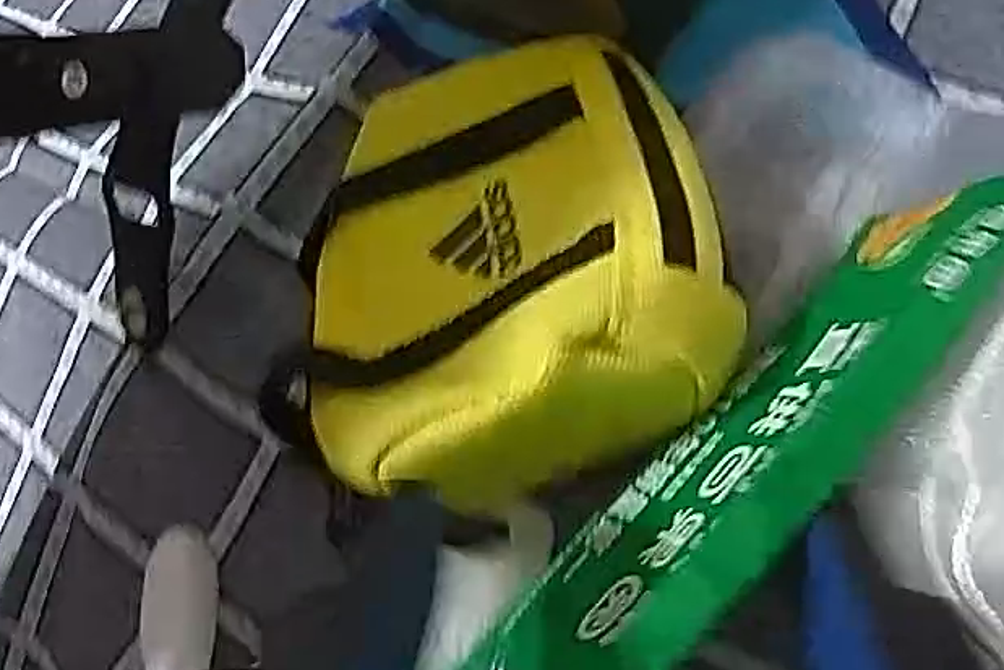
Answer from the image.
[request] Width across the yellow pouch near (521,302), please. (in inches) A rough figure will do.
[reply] About 3 in, judging by the image.
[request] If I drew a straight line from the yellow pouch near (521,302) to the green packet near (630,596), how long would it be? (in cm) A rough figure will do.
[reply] I'd say 5 cm.
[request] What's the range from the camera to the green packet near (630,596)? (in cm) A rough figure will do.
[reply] 12 cm, roughly.
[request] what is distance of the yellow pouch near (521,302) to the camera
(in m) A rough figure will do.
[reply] About 0.16 m.
